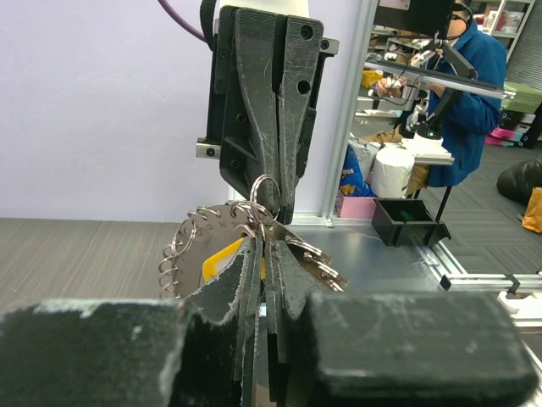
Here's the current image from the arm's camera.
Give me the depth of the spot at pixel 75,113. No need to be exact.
around 735 mm
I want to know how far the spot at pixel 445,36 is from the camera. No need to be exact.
around 733 mm
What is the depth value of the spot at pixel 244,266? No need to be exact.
around 104 mm
